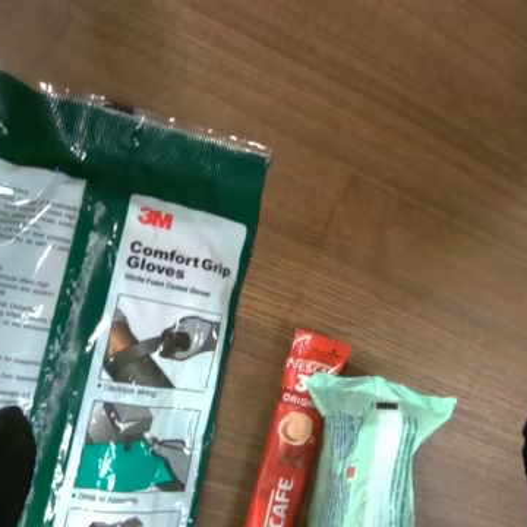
Prompt: Is the green packet at column 94, row 233 less than 8.7 centimeters away from the gripper tips or not? Reply YES or NO.
Response: NO.

Prompt: What is the forward (approach-axis) distance from the jaw tips to the red coffee stick at column 318, row 352, in cm? Digits only.
Response: 13.5

Prompt: How far across, left or right, is the red coffee stick at column 318, row 352 from the jaws, in cm? Digits only. Count right as positive.
Response: +1.9

